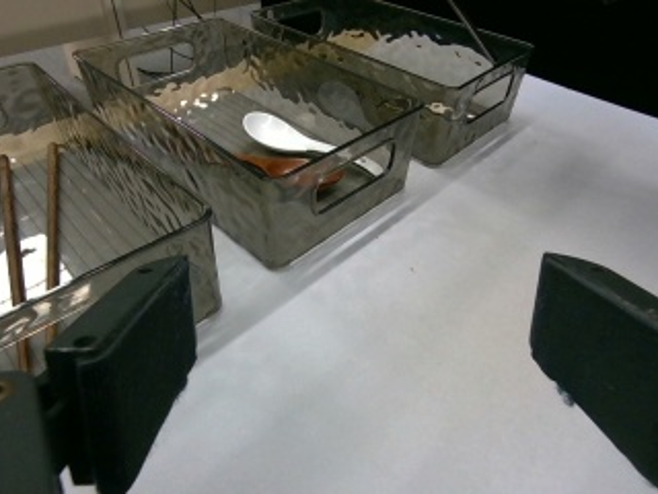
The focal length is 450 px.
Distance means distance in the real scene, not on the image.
A straight line from the point at x=223, y=472 to the point at x=216, y=342 would be 7.4 cm long.
Measured from the camera, the closer of the point at x=223, y=472 and the point at x=513, y=62 is the point at x=223, y=472.
Comparing the point at x=476, y=258 with the point at x=216, y=342, the object at greater depth is the point at x=476, y=258.
Measured from the camera, the closer of the point at x=533, y=435 and the point at x=420, y=54 is the point at x=533, y=435.
The point at x=593, y=210 lies at roughly 37.4 cm from the camera.
From the point at x=533, y=435 to the point at x=513, y=62 it is 33.4 cm.
